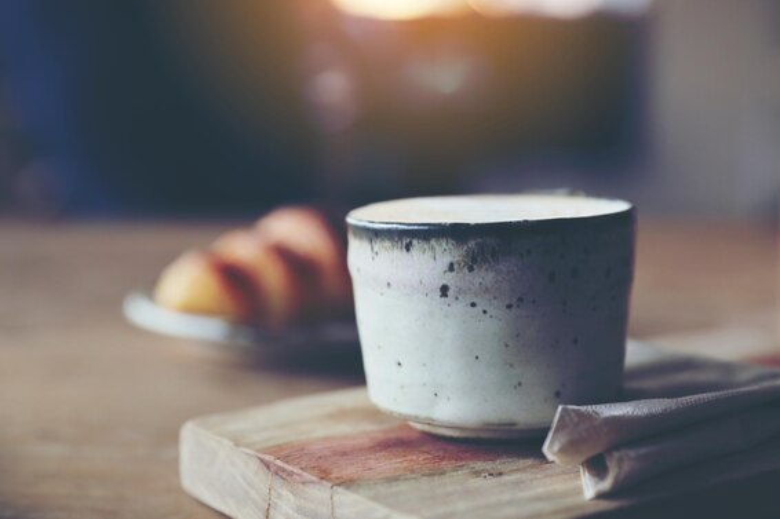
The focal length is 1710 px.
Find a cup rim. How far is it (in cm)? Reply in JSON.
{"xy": [488, 225], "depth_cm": 53.5}
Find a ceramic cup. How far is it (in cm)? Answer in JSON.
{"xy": [491, 307], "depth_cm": 54.0}
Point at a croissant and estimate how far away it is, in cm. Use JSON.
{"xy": [263, 273], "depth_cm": 85.5}
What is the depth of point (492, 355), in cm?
54.4
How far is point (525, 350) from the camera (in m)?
0.54
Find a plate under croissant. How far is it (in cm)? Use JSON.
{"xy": [233, 331], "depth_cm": 76.9}
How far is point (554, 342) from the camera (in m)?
0.55
